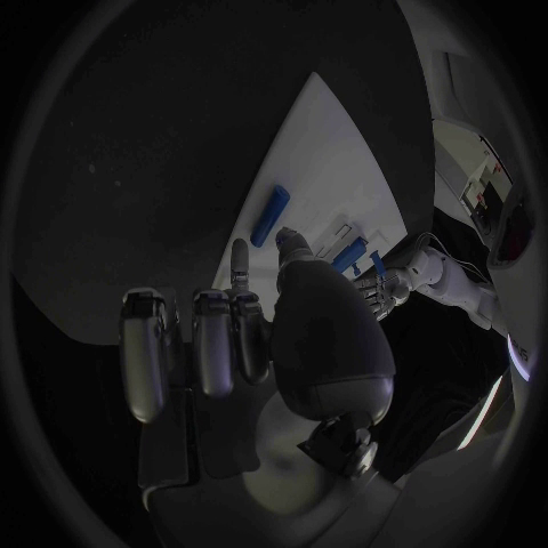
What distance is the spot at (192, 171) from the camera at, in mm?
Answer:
The camera is 96mm from the spot at (192, 171).
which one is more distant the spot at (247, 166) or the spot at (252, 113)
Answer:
Farther: the spot at (247, 166)
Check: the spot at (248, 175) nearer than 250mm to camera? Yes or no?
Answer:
Yes
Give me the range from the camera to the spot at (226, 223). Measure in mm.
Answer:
Approximately 141mm.
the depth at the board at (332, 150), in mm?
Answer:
Depth: 112mm.
